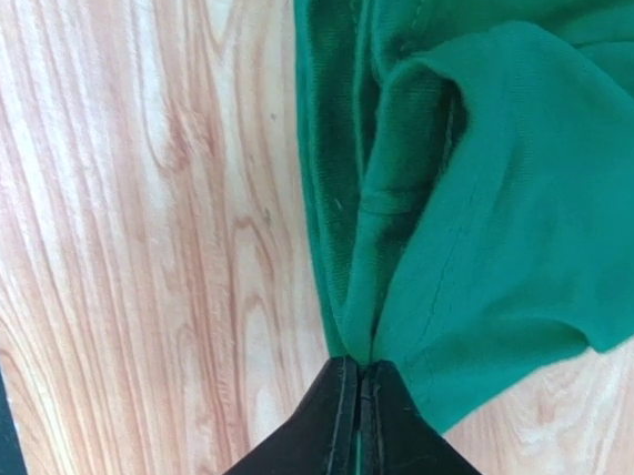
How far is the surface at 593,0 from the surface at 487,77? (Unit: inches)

My estimate is 1.6 in.

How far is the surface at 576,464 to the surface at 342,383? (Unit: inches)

It comes to 6.6 in.

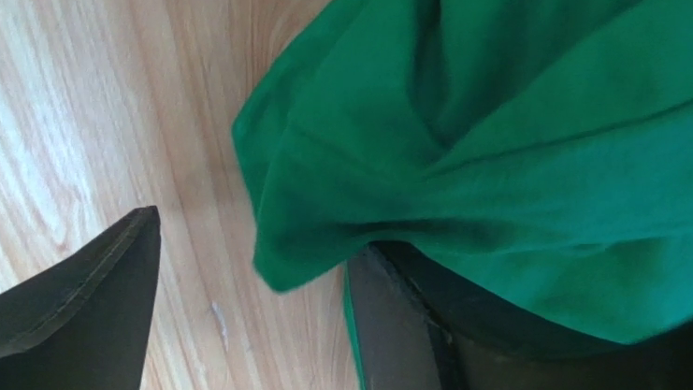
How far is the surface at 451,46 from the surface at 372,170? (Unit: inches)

My estimate is 1.3 in.

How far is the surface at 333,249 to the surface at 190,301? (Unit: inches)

It comes to 2.4 in.

